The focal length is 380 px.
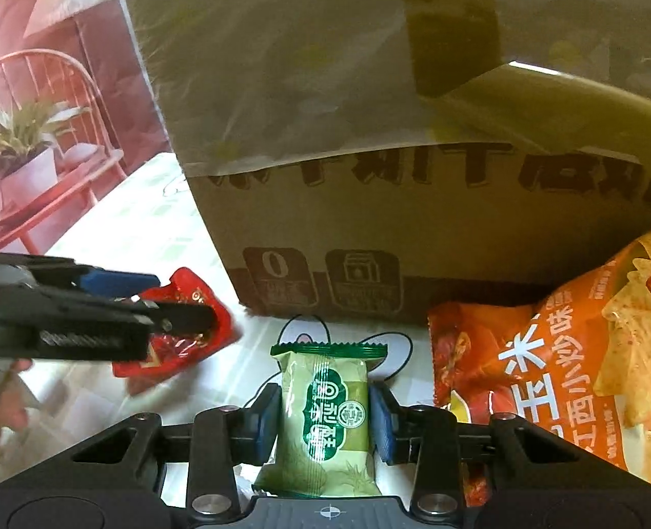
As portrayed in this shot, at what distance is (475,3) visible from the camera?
0.320 feet

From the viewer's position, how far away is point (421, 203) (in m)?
0.16

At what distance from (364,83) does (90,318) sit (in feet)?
0.42

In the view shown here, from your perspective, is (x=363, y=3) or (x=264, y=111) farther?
(x=264, y=111)

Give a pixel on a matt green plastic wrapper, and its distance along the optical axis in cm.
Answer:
(326,421), 11.5 cm

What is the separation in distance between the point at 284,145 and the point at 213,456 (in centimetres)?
12.4

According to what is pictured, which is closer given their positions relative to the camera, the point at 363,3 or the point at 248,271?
the point at 363,3

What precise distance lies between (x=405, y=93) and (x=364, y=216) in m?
0.06

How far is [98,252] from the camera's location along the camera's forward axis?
1.114 feet

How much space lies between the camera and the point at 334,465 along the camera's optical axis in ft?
0.35

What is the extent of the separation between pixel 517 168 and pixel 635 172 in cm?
5.3

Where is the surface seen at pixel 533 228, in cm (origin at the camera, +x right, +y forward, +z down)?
(8.9, 14.7, -1.7)

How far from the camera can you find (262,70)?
0.13 meters

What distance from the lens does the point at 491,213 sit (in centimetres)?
15.0

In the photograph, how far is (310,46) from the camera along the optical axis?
0.12m

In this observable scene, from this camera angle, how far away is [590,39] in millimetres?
91

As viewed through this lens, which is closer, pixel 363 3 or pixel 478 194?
pixel 363 3

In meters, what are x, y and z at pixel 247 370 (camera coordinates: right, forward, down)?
(-0.043, 0.204, 0.058)
